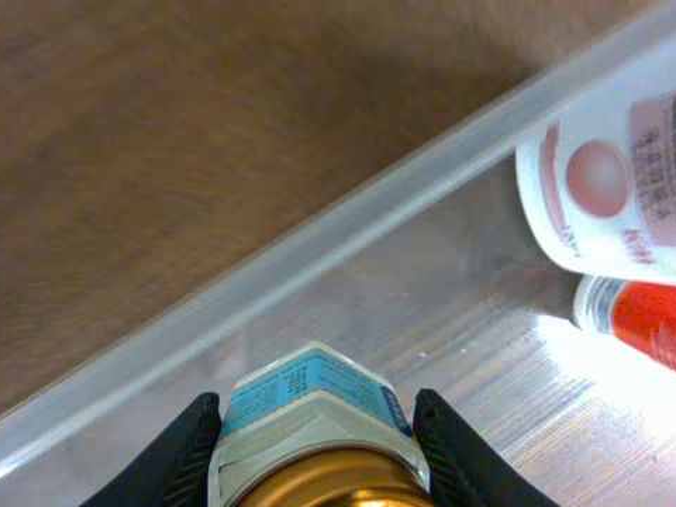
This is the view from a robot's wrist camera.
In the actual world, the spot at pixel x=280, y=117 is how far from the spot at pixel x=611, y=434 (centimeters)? 18.1 cm
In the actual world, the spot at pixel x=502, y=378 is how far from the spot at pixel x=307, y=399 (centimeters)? 12.0 cm
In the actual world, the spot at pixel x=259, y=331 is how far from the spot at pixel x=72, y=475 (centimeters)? 8.6 cm
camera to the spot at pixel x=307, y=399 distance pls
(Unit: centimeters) 8.2 cm
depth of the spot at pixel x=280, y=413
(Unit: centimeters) 8.1 cm
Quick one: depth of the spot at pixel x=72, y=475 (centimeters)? 16.1 cm
